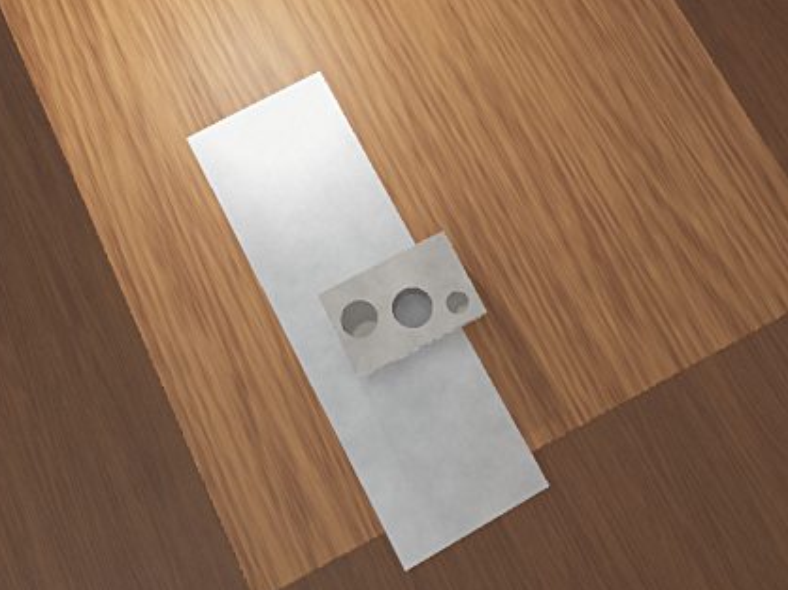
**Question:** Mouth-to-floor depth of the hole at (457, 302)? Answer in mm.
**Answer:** 10 millimeters

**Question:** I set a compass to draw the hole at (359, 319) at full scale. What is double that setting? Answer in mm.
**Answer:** 45 millimeters

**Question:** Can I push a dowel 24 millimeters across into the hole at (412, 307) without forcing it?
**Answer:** yep

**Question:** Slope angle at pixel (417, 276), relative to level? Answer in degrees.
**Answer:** 1°

